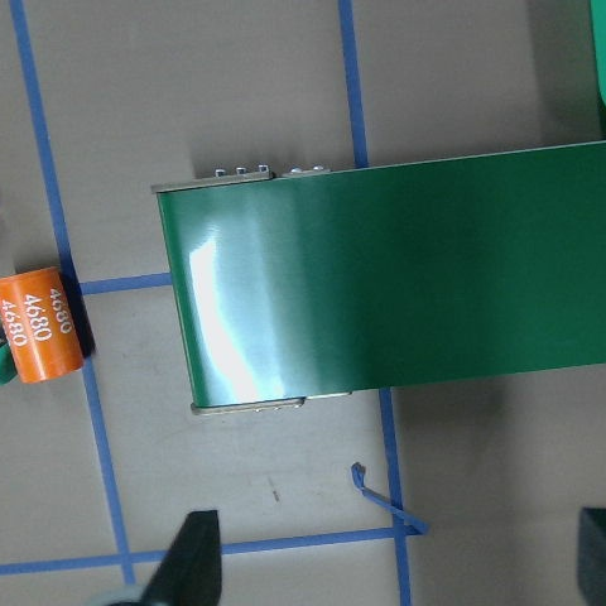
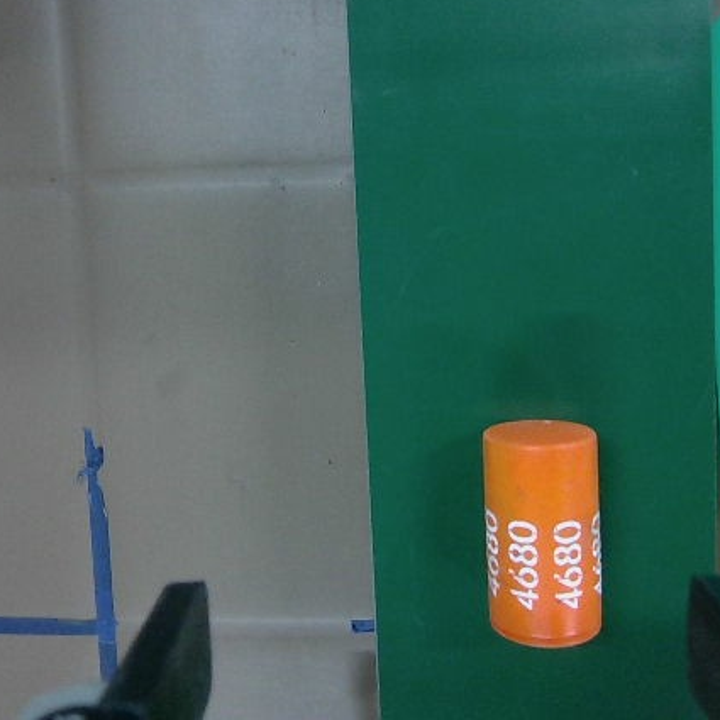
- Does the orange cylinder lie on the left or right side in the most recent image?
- Right.
